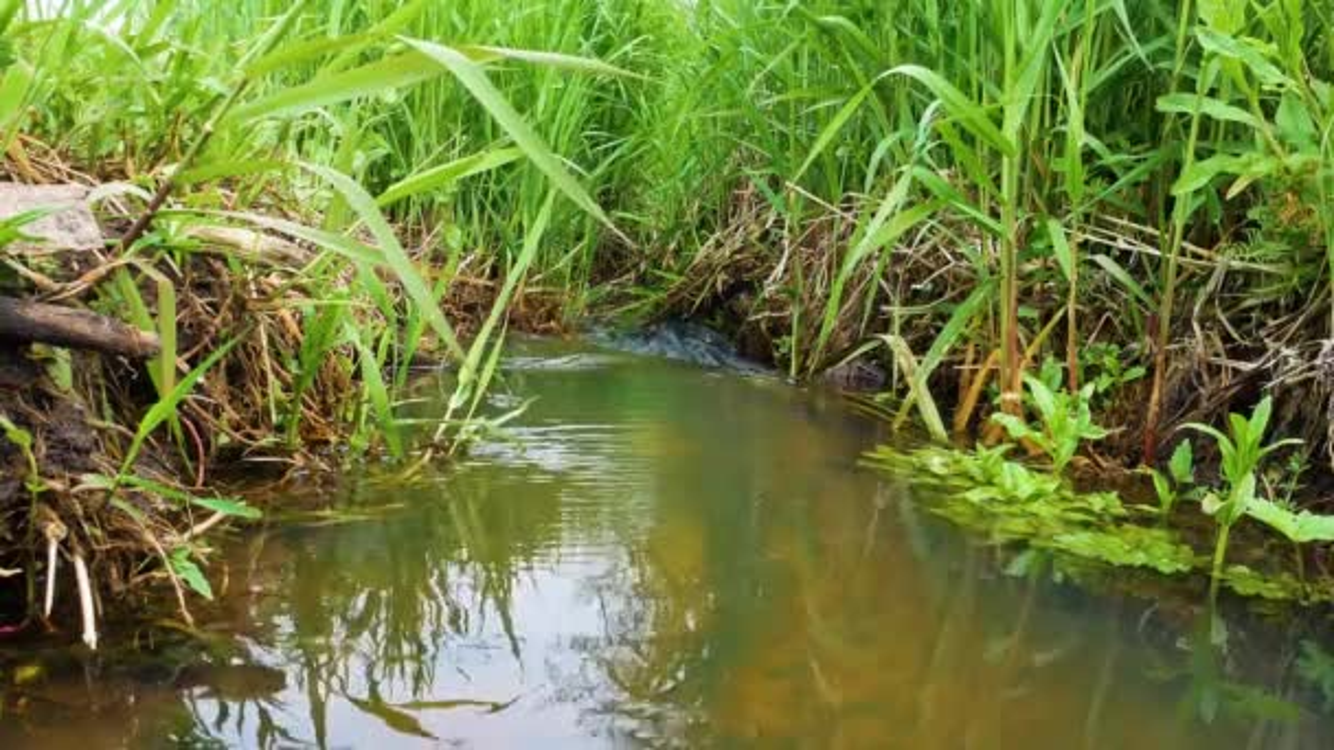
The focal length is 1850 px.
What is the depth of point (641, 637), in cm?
146.6
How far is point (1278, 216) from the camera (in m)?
1.935
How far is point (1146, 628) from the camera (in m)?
1.541
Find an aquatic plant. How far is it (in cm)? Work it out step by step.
Location: (1242, 476)
Opposite edges: (1216, 580), (1260, 400)
Apparent size = √((1260 - 1216)² + (580 - 400)²) = 185 px
Physical size ≈ 16.7 cm
Depth = focal length × physical size / apparent size = 1850 × 16.7 / 185 = 167.0 cm
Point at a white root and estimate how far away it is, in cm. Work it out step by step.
Location: (86, 601)
Opposite edges: (80, 555), (93, 650)
Apparent size = √((93 - 80)² + (650 - 555)²) = 96 px
Physical size ≈ 6.7 cm
Depth = focal length × physical size / apparent size = 1850 × 6.7 / 96 = 129.1 cm
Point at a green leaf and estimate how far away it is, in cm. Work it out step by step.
Location: (510, 123)
Opposite edges: (407, 38), (617, 233)
Apparent size = √((617 - 407)² + (233 - 38)²) = 287 px
Physical size ≈ 19.9 cm
Depth = focal length × physical size / apparent size = 1850 × 19.9 / 287 = 128.3 cm
